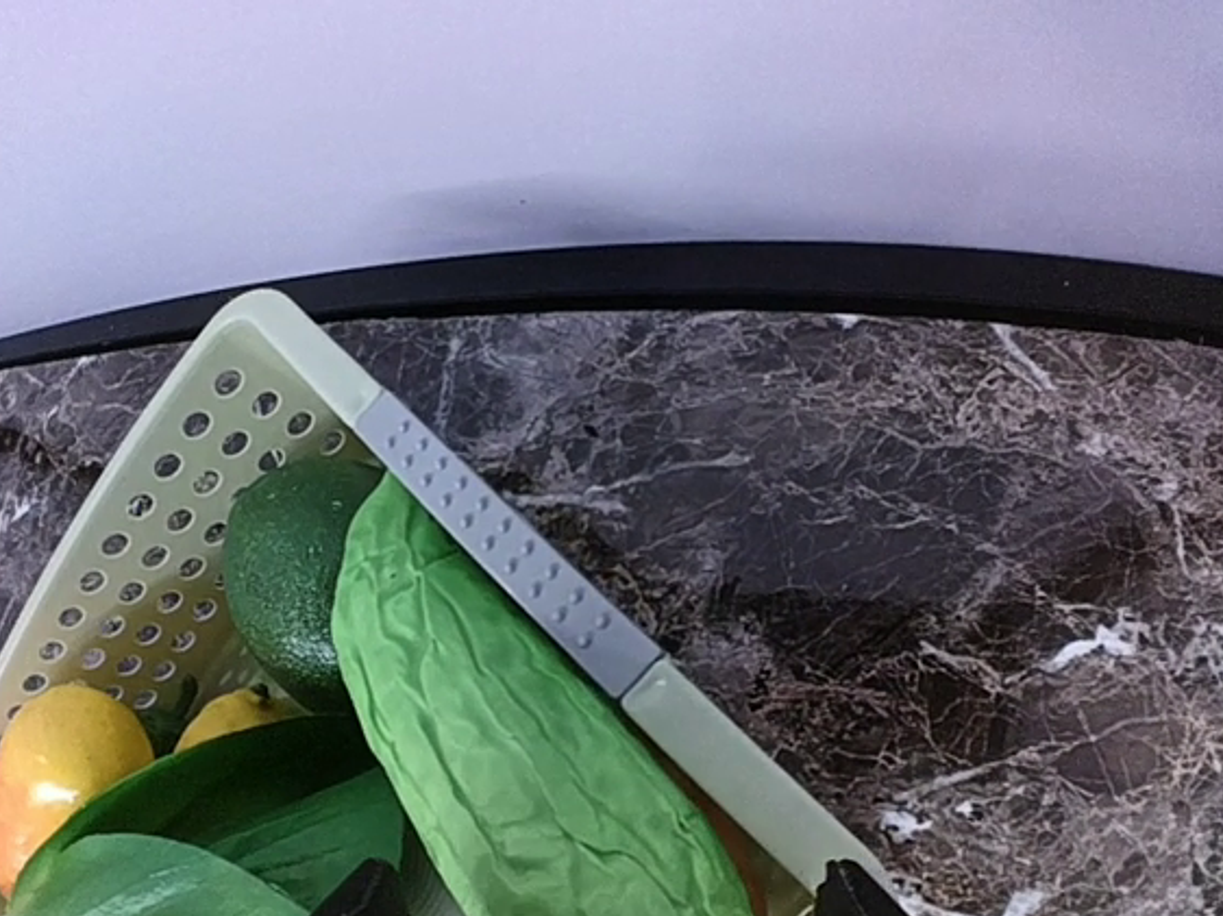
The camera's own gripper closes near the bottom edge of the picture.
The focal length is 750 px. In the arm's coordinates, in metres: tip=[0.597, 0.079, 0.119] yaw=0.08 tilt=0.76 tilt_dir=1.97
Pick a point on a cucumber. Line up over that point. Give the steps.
Cucumber: at (582, 864)
Going straight down, the gripper lands at: (611, 901)
Offset right in the picture ≈ -0.005 m
Offset up in the picture ≈ 0.005 m
Picture right, in the arm's axes = (cos(yaw), sin(yaw)) = (cos(0.08), sin(0.08)) = (0.997, 0.080)
Picture up, in the arm's axes = (-sin(yaw), cos(yaw)) = (-0.080, 0.997)
Move = offset right × picture right + offset up × picture up = -0.005 × (0.997, 0.080) + 0.005 × (-0.080, 0.997) = (-0.005, 0.005) m
Goal = tip + move = (0.597, 0.079) + (-0.005, 0.005) = (0.592, 0.084) m
Distance to move = √((-0.005)² + 0.005²) = 0.007 m
Lined up to begin with (within 0.02 m)? 0.007 < 0.02, so yes
